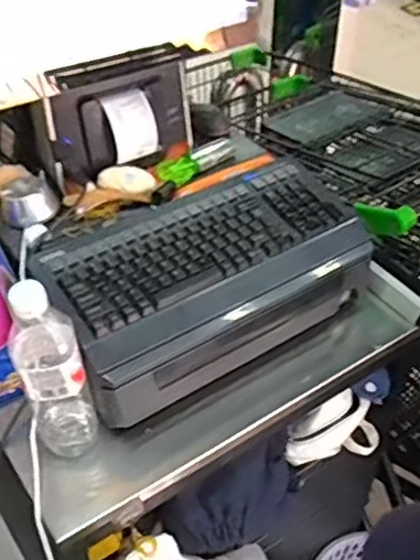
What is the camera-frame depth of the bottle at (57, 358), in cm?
68.3
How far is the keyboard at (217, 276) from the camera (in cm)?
82.1
